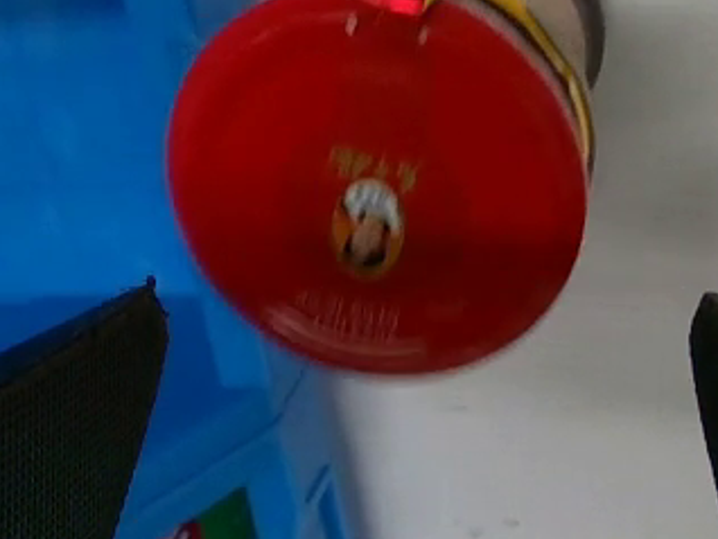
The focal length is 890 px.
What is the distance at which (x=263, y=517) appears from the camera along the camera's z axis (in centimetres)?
28.3

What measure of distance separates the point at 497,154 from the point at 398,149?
1.4cm

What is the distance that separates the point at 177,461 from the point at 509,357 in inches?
4.44

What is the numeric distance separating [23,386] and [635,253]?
0.20m

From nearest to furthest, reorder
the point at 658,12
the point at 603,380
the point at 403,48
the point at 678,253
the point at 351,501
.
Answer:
the point at 403,48
the point at 658,12
the point at 678,253
the point at 603,380
the point at 351,501

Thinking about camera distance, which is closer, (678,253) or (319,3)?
(319,3)

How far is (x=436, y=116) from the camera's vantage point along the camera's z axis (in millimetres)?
124

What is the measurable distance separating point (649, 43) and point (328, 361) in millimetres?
146

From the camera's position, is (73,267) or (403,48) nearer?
(403,48)

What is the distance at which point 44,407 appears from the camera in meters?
0.11

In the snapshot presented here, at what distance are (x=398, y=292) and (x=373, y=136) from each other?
2.6 centimetres

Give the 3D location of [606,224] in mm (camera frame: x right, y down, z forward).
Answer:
(76, -14, 266)

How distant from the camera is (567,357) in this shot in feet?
0.95

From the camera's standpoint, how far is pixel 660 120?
0.809 feet

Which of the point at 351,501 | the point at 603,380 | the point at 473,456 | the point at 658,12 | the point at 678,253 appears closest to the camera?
the point at 658,12

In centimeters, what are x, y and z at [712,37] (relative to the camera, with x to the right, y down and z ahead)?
(9.8, -6.4, 23.2)

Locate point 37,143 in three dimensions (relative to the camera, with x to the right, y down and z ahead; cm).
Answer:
(-10.7, -4.3, 30.8)

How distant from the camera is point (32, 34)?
0.29 metres

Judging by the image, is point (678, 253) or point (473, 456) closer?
point (678, 253)

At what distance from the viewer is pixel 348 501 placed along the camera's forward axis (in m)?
0.35

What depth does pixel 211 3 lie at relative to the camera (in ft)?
0.76

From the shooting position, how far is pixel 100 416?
0.13 metres

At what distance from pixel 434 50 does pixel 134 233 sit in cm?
21.4
